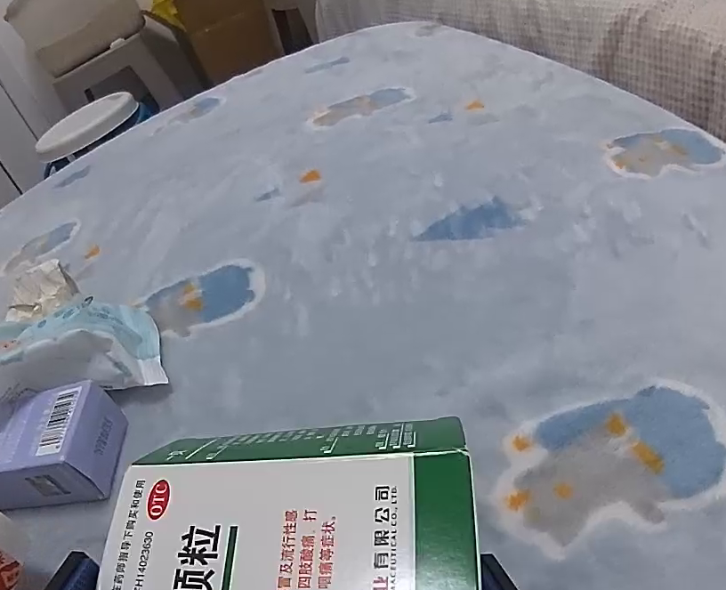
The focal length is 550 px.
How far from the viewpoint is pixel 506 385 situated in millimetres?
196

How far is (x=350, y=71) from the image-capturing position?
0.511 meters

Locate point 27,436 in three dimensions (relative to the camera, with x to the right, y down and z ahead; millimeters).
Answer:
(-142, 55, 195)

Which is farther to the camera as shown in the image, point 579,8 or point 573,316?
point 579,8

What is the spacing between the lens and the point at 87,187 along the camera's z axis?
493mm

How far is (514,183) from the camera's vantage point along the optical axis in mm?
294

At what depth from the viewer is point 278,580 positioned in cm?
9.0

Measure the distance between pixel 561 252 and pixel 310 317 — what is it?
0.121m

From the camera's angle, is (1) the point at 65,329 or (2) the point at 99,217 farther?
(2) the point at 99,217

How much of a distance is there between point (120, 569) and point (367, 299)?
0.174 meters

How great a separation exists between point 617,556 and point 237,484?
11.5 centimetres

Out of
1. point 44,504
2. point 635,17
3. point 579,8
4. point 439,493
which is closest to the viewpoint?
point 439,493

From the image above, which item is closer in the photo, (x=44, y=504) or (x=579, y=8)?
(x=44, y=504)

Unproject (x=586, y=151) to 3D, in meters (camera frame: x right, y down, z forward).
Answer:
(0.135, -0.091, 0.304)

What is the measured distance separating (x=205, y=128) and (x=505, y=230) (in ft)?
1.133

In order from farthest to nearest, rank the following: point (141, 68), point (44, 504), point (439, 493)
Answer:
1. point (141, 68)
2. point (44, 504)
3. point (439, 493)

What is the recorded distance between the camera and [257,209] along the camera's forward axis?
1.128ft

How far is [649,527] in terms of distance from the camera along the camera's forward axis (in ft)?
0.467

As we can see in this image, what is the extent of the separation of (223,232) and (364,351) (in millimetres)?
152

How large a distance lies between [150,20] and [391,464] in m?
1.680

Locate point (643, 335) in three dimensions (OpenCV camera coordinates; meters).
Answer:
(0.112, 0.010, 0.197)

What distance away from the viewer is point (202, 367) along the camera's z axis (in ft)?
0.805

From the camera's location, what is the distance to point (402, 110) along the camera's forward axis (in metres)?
0.404
